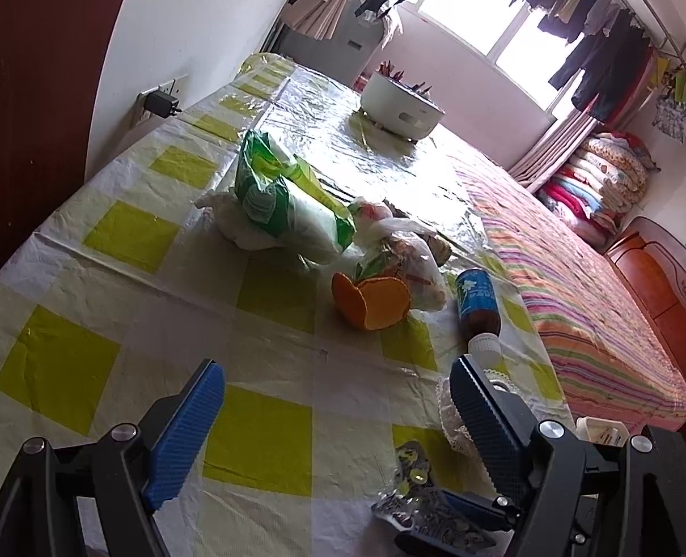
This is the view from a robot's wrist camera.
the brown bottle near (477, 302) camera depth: 0.325 m
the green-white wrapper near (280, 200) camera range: 0.209 m
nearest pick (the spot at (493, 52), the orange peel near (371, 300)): the orange peel near (371, 300)
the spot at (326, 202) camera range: 0.285 m
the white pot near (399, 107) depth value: 0.754 m
